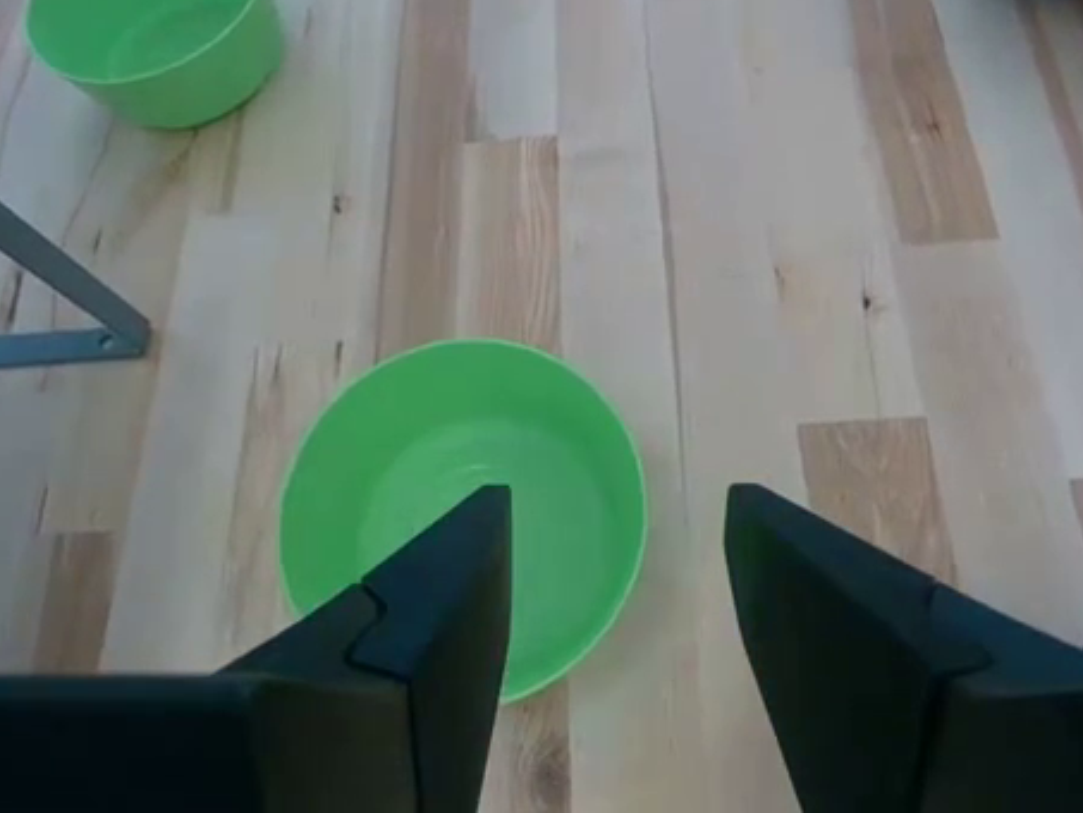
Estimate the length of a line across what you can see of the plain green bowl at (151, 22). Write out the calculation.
Real size ~ 11.4 cm
Edges: (29, 40), (280, 40)
Size in the image = 280 - 29 = 251 px
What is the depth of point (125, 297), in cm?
34.8
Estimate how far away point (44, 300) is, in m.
0.35
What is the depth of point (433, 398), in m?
0.29
